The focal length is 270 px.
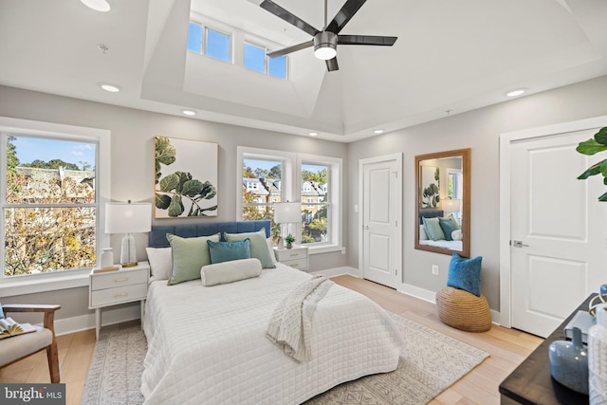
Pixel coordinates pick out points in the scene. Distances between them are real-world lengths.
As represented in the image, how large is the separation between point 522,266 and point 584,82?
183 cm

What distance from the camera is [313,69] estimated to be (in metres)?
3.54

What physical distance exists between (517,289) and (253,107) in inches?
144

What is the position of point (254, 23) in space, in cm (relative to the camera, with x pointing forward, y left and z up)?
(321, 57, 210)

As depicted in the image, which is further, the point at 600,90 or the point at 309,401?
the point at 600,90

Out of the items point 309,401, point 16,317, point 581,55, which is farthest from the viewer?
point 16,317

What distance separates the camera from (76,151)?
2977mm

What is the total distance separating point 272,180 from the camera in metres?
4.28

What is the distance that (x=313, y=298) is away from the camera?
201 centimetres

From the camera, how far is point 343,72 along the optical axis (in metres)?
3.61

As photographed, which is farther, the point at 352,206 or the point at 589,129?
the point at 352,206

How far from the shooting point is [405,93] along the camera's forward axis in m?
3.38

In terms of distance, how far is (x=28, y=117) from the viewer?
2645mm

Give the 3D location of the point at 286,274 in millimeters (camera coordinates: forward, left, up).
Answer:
(2873, 174, -755)

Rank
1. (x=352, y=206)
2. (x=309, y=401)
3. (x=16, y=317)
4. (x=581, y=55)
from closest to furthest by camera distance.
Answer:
(x=309, y=401), (x=581, y=55), (x=16, y=317), (x=352, y=206)

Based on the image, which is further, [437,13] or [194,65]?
[194,65]

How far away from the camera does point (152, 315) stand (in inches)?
90.0

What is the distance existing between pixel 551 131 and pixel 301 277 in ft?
9.23

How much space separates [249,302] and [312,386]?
0.72m

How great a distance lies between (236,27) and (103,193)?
2443 mm

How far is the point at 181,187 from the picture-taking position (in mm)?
3375

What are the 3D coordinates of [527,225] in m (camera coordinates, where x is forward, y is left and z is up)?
(2.84, -2.33, -0.24)

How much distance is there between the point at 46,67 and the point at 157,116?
1.07 m
